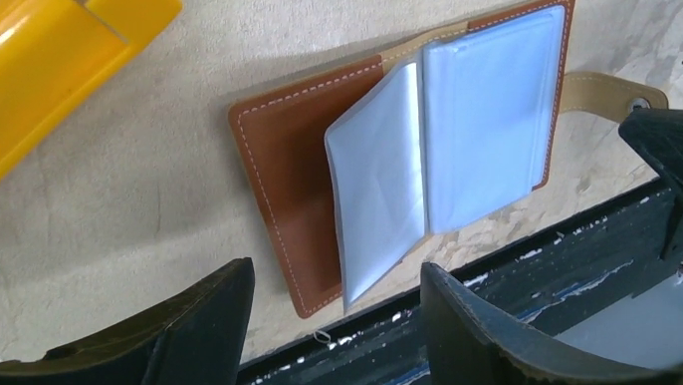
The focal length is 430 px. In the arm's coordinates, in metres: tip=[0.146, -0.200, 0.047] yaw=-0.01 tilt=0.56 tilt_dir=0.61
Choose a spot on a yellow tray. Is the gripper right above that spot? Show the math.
Yellow tray: at (42, 20)
Going straight down, the gripper lands at: (305, 228)
Offset right in the image ≈ -0.060 m
Offset up in the image ≈ 0.084 m
Image right, in the arm's axes = (cos(yaw), sin(yaw)) = (cos(-0.01), sin(-0.01)) = (1.000, -0.010)
Image up, in the arm's axes = (-sin(yaw), cos(yaw)) = (0.010, 1.000)
Move = offset right · image right + offset up · image up = -0.060 · (1.000, -0.010) + 0.084 · (0.010, 1.000) = (-0.059, 0.085) m
Goal = tip + move = (0.146, -0.200) + (-0.059, 0.085) = (0.087, -0.115) m
Distance to move = √((-0.059)² + 0.085²) = 0.103 m
Lined up (within 0.02 m)? 0.103 ≥ 0.02, so no
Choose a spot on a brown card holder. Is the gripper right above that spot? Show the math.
Brown card holder: at (279, 121)
Going straight down, the gripper lands at: (305, 228)
Offset right in the image ≈ -0.007 m
Offset up in the image ≈ 0.046 m
Image right, in the arm's axes = (cos(yaw), sin(yaw)) = (cos(-0.01), sin(-0.01)) = (1.000, -0.010)
Image up, in the arm's axes = (-sin(yaw), cos(yaw)) = (0.010, 1.000)
Move = offset right · image right + offset up · image up = -0.007 · (1.000, -0.010) + 0.046 · (0.010, 1.000) = (-0.007, 0.046) m
Goal = tip + move = (0.146, -0.200) + (-0.007, 0.046) = (0.139, -0.154) m
Distance to move = √((-0.007)² + 0.046²) = 0.047 m
Lined up (within 0.02 m)? 0.047 ≥ 0.02, so no
